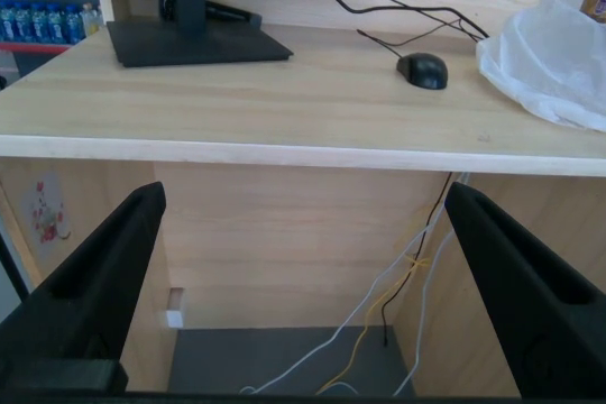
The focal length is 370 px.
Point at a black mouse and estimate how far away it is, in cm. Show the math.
Position in the image: (423, 71)
Edge pixels: (397, 71), (447, 71)
Apparent size = 447 - 397 = 50 px
True size ≈ 6.3 cm
Depth = focal length * true size / apparent size = 370 * 6.3 / 50 = 46.6 cm
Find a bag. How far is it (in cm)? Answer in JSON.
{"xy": [567, 67], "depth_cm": 40.0}
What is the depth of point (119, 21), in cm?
56.4
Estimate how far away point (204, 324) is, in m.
1.273
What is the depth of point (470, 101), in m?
0.450
